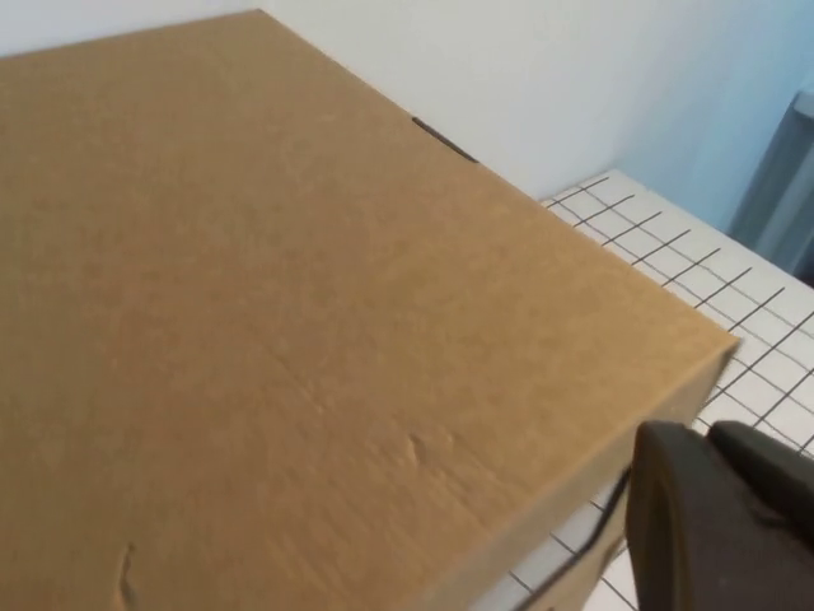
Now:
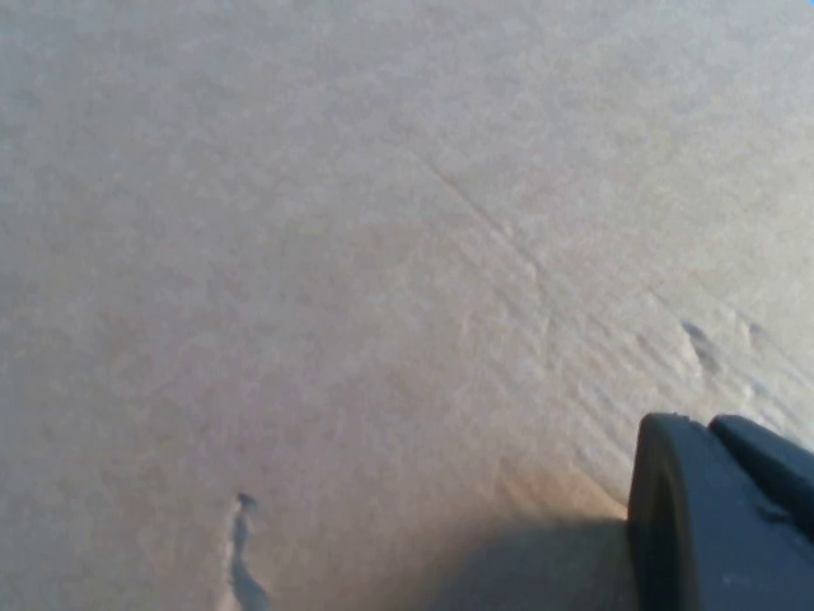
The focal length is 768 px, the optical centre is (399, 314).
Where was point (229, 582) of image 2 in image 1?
[119, 587]
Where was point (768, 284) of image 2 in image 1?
[473, 409]
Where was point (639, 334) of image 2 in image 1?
[381, 444]
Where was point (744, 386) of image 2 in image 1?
[440, 472]
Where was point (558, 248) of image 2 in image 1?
[341, 396]
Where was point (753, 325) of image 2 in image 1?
[456, 435]
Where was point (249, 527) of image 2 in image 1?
[133, 560]
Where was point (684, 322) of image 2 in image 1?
[412, 436]
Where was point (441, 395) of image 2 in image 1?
[252, 486]
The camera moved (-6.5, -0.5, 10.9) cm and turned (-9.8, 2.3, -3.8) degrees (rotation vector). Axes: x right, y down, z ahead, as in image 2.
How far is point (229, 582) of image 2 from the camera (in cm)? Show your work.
Same point in image 1: (119, 587)
Lens distortion: small
With the camera's turn undone = (119, 587) rotated by (9.8, -2.3, 3.8) degrees = (83, 430)
Shift in y = 430 - 582 = -152 px
Pixels from centre = 430 - 314 = 116 px
Depth = (focal length · move down - pixels from centre · move ahead) / shift = (768 · (-0.5) - 116 · 10.9) / (-152) = (-384 - 1264.4) / (-152) = -1648.4 / (-152) = 10.8 cm
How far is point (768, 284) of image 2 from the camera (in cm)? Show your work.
Same point in image 1: (473, 409)
Lens distortion: small
With the camera's turn undone = (473, 409) rotated by (9.8, -2.3, 3.8) degrees = (439, 281)
Shift in x = 439 - 768 = -329 px
Pixels from centre = 439 - 399 = 40 px
Depth = (focal length · move right - pixels from centre · move ahead) / shift = (768 · (-6.5) - 40 · 10.9) / (-329) = (-4992 - 436) / (-329) = -5428 / (-329) = 16.5 cm
